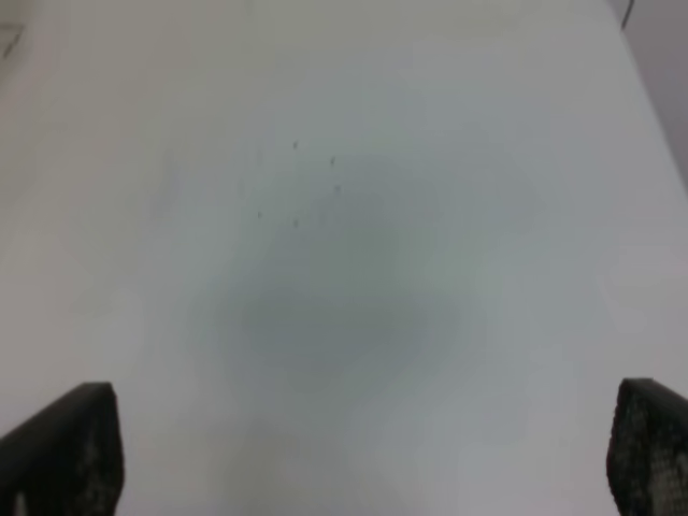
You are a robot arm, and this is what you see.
In this image, which is closer: the surface at column 633, row 342 or the surface at column 458, row 132?
=> The surface at column 633, row 342.
I want to know how far the surface at column 96, row 314 is from the surface at column 280, row 500. No need to be exact.
=> 18 centimeters.
In this picture, how far from the camera is the surface at column 678, row 225? No need to be exact.
=> 47 centimeters.
Please estimate how far the surface at column 605, row 115 lies from the surface at column 678, row 225. No need to be exact.
=> 12 centimeters.
Checking: how far is the surface at column 285, row 245 from my camera right now? No need to be exact.
=> 47 centimeters.
What is the depth value of the surface at column 96, row 314? No need to be exact.
=> 44 centimeters.
Using depth, how far is the surface at column 458, row 132 from the surface at column 633, row 342? No need to be exact.
=> 22 centimeters.
am i right that the surface at column 605, row 115 is further from camera than the surface at column 280, row 500
Reply YES or NO.
=> YES.
